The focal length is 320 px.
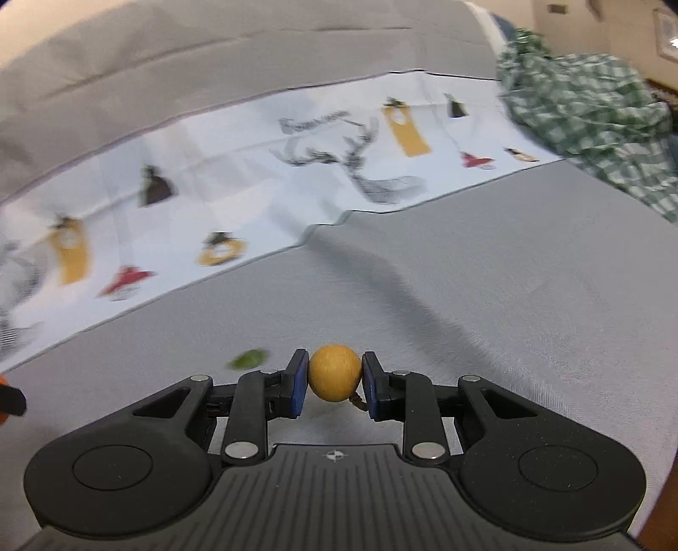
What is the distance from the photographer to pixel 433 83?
560 mm

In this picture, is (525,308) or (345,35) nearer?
(525,308)

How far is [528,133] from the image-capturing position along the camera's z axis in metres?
0.617

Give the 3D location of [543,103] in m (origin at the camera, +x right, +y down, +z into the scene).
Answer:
(0.508, -0.443, 0.560)

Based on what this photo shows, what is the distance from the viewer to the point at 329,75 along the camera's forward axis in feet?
1.613

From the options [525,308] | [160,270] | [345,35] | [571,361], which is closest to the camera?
[571,361]

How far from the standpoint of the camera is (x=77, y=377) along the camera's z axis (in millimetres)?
223

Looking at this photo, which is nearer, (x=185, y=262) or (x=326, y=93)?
(x=185, y=262)

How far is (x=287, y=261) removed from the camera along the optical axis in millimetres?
325

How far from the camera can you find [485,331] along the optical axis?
219 millimetres

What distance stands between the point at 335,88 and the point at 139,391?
0.550 meters

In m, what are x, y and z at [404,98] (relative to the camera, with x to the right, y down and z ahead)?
(0.130, -0.358, 0.530)

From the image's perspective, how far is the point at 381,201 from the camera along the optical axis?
414mm

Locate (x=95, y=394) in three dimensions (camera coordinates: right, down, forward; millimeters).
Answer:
(-212, 97, 207)

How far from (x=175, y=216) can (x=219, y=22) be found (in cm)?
35.8

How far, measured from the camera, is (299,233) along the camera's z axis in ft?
1.185

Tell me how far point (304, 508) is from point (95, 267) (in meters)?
0.472

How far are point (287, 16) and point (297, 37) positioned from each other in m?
0.054

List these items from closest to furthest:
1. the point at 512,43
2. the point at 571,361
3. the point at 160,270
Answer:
the point at 571,361 < the point at 160,270 < the point at 512,43

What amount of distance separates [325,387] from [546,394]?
0.498ft

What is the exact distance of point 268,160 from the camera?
466mm

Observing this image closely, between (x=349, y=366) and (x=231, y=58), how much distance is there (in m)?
0.537

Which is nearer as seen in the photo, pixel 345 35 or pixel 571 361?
pixel 571 361
